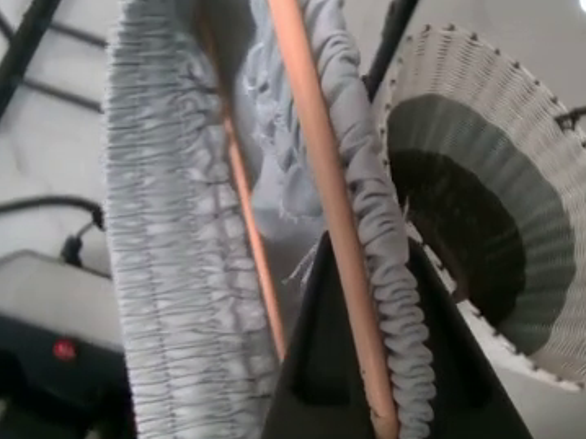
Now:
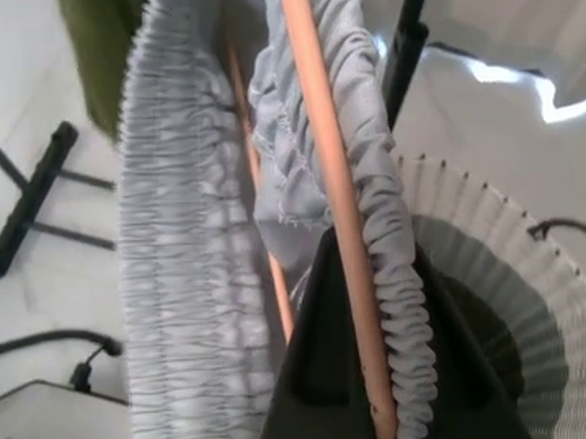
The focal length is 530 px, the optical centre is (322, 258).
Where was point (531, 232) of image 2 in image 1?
[559, 121]
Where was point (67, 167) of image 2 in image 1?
[58, 19]
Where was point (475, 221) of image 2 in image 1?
[499, 105]
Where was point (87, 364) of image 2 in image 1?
[78, 239]
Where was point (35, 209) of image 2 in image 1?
[23, 64]
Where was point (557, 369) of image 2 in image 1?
[563, 269]
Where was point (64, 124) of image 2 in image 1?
out of view
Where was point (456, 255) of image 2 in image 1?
[472, 144]
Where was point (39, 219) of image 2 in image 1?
[29, 75]
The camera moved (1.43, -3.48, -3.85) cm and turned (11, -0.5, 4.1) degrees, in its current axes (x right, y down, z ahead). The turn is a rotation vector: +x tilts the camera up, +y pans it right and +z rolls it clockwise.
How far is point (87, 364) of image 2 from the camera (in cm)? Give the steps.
Same point in image 1: (78, 239)
Lens distortion: small
With the camera's turn undone = (78, 239) rotated by (-11, 0.5, -4.1) degrees = (83, 359)
Shift in y = 359 − 364 = -5 px, too small to triangulate
Estimated depth ≈ 110.1 cm
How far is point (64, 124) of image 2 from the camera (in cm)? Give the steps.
Same point in image 1: out of view, so can't triangulate
Estimated depth ≈ 129.3 cm
